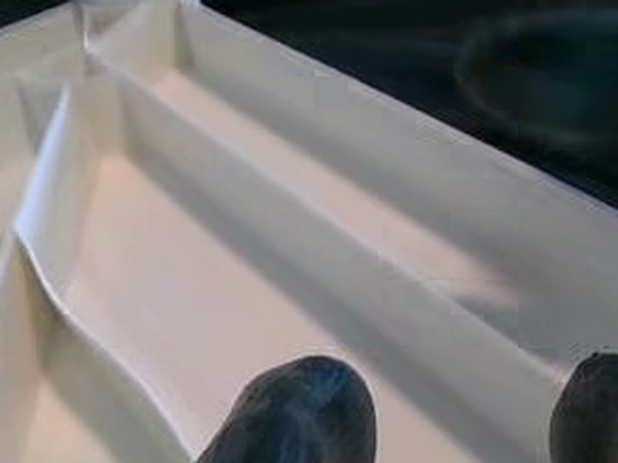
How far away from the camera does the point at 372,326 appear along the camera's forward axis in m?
0.20

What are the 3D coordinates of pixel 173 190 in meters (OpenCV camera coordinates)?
(-0.041, -0.012, 0.269)

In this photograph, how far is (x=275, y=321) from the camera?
8.27 inches

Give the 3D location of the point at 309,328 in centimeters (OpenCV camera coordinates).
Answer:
(0.0, 2.3, 20.6)

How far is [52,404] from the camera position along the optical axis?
7.97 inches

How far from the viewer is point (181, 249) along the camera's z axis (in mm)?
243

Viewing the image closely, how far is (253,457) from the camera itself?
0.07 metres

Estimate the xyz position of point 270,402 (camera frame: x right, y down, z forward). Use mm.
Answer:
(-4, 17, 83)

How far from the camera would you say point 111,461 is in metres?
0.18

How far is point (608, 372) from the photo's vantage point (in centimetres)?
8.7

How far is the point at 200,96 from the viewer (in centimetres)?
31.7

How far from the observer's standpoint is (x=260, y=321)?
0.21m
